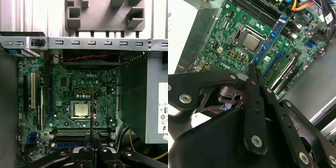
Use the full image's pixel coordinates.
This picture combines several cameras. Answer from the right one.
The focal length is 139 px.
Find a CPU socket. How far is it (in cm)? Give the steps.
Pixel: (251, 41)
Edge pixels: (243, 49), (254, 30)
Span in pixels = sqrt((254 - 243)**2 + (49 - 30)**2) = 22 px
True span ~ 5.0 cm
Distance from the camera = focal length * true span / span in pixels = 139 * 5.0 / 22 = 31.6 cm
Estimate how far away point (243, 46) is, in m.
0.324
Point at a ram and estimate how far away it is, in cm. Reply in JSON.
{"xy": [271, 35], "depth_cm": 18.1}
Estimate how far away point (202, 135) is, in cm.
6.4
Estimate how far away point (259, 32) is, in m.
0.313
